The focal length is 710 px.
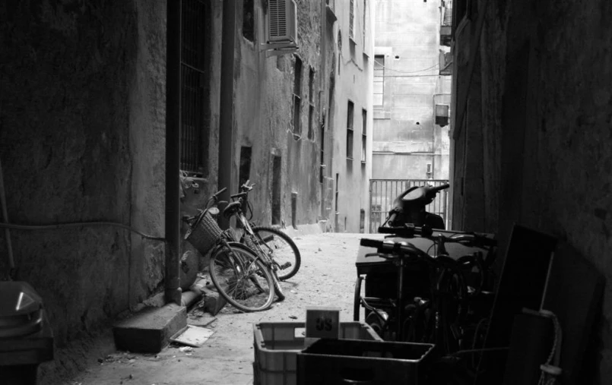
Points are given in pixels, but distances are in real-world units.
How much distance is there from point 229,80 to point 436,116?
63.4 ft

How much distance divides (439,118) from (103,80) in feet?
76.5

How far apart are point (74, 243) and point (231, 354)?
1728 millimetres

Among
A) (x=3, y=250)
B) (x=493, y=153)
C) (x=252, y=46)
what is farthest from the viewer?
(x=252, y=46)

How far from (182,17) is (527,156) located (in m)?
4.98

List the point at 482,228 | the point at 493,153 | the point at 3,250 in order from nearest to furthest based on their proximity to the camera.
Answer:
the point at 3,250
the point at 493,153
the point at 482,228

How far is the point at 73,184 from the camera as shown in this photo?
5.06 meters

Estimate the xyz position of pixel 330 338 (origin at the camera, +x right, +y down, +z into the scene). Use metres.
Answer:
(0.09, 0.55, 2.69)

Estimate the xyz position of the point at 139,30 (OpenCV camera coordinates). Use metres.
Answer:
(-1.49, -1.45, 6.34)

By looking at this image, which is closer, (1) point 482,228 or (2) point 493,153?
(2) point 493,153

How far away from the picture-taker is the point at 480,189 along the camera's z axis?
7258mm

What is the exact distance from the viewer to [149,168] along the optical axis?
6574mm

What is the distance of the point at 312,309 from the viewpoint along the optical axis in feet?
8.96

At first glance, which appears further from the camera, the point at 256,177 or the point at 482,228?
the point at 256,177

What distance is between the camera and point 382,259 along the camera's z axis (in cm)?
474

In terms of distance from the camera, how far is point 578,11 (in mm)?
3213

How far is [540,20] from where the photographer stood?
13.4 ft

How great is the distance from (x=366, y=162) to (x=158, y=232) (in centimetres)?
2259

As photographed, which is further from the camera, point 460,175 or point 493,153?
point 460,175

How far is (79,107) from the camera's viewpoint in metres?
5.07

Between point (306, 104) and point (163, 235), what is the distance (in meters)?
10.2

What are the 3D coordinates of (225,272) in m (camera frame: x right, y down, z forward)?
(-0.92, 0.92, 8.08)

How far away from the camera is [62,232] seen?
490 centimetres
